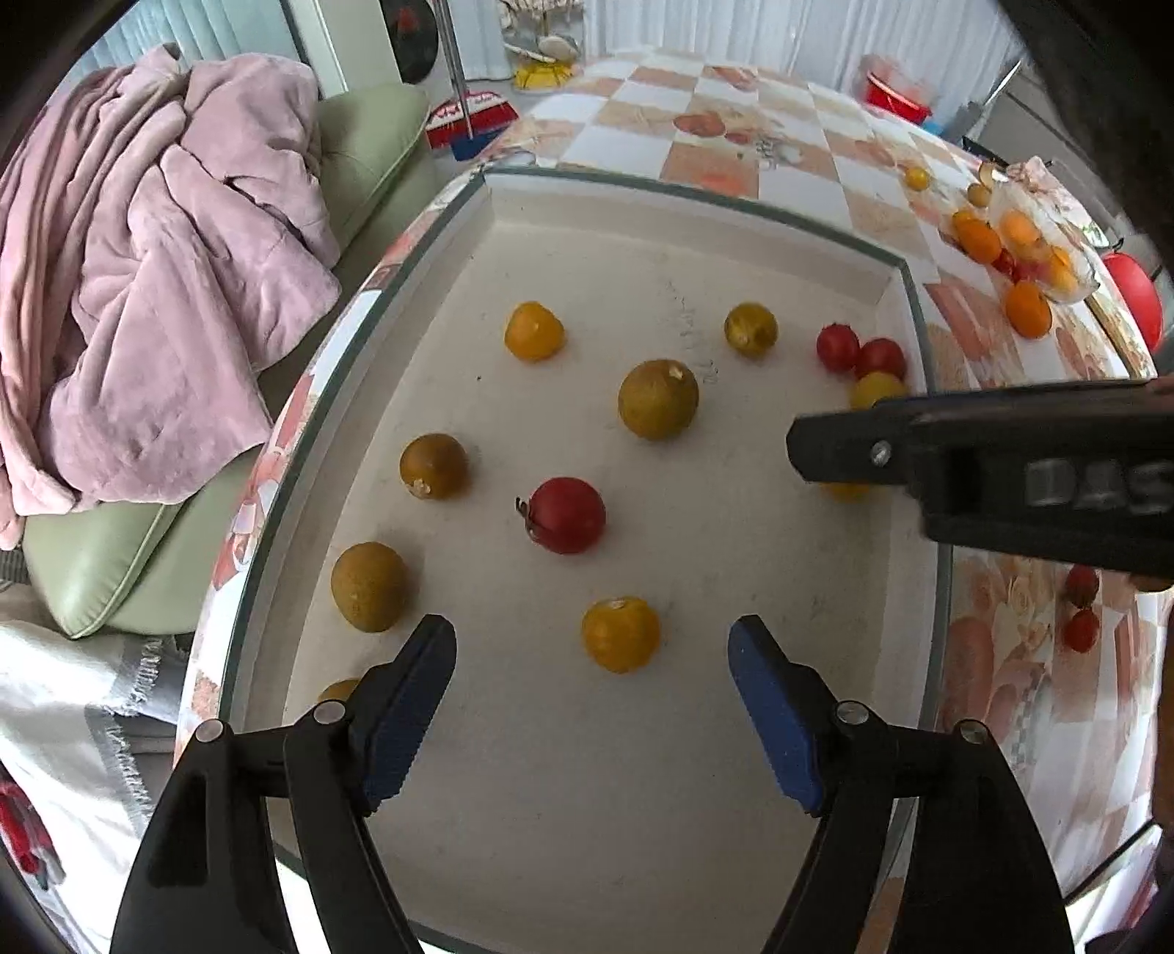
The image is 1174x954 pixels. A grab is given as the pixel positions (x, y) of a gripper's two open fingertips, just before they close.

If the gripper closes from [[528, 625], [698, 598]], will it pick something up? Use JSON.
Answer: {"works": true}

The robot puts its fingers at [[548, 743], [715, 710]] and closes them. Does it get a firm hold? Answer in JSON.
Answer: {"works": false, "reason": "misses"}

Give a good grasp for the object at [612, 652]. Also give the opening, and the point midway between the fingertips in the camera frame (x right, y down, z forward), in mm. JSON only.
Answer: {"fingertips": [[611, 577], [621, 694]], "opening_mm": 36, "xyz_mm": [8, 40, 131]}

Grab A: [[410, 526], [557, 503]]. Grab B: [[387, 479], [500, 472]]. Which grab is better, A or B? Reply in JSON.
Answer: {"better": "B", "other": "slips"}

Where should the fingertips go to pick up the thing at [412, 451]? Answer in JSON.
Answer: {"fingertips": [[393, 519], [492, 436]]}

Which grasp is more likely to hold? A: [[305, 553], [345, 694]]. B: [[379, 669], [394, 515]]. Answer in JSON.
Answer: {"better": "B", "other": "misses"}

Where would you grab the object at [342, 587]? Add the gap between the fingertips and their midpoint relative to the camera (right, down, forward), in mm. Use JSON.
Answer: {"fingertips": [[326, 589], [441, 589]], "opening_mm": 44, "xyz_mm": [-69, 29, 135]}

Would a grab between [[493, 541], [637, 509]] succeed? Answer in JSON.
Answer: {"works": true}

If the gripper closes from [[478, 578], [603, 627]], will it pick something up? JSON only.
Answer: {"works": false, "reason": "misses"}

